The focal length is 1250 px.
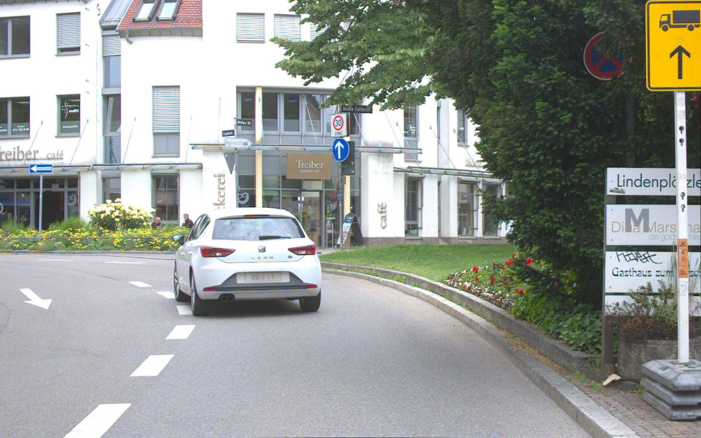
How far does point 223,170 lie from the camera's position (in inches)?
1887

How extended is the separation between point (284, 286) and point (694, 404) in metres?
8.67

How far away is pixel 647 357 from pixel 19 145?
4428 cm

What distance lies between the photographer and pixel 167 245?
3868 centimetres

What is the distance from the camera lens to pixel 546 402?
9328 millimetres

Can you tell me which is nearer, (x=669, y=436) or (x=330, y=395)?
(x=669, y=436)

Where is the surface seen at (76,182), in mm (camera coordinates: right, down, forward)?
(-10749, -1264, 49587)

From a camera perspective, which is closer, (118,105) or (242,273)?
(242,273)

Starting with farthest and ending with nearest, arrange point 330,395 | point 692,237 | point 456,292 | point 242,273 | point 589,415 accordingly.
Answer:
1. point 456,292
2. point 242,273
3. point 330,395
4. point 692,237
5. point 589,415

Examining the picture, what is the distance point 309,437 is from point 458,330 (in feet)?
22.0

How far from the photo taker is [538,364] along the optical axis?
1077cm

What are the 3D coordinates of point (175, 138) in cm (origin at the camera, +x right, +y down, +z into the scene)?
(-673, -295, 4859)

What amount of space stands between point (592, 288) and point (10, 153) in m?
41.6

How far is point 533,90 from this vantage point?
33.1 ft

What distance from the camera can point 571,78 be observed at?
1037 cm

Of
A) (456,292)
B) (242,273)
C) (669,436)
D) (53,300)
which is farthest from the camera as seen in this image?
(53,300)

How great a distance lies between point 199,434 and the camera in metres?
8.34

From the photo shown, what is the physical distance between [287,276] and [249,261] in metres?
0.54

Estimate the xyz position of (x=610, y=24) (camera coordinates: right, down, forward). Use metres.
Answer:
(1.80, -1.30, 8.59)

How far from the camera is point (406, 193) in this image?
50872mm

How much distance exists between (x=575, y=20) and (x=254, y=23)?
127ft

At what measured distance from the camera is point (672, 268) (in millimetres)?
9253

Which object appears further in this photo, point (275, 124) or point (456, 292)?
point (275, 124)
